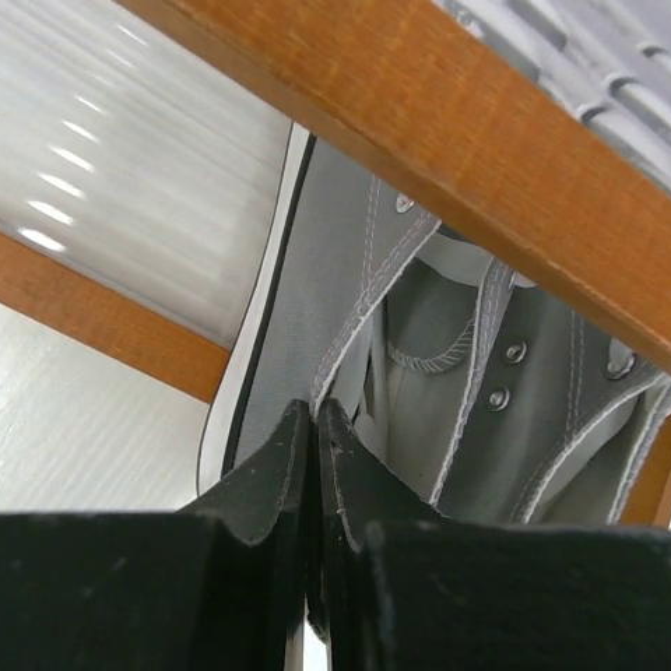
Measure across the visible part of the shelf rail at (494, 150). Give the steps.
Physical size ≈ 2.1 cm
Endpoints: (446, 222), (536, 88)
Size in pixels = √((536 − 446)² + (222 − 88)²) = 161 px
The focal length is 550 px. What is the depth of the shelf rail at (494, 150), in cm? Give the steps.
Depth = focal length × physical size / size in pixels = 550 × 2.1 / 161 = 7.2 cm
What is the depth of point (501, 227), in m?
0.073
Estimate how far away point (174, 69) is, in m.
0.206
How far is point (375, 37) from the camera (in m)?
0.066
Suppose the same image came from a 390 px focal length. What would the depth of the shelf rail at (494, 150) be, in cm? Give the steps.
Depth = focal length × physical size / size in pixels = 390 × 2.1 / 161 = 5.1 cm
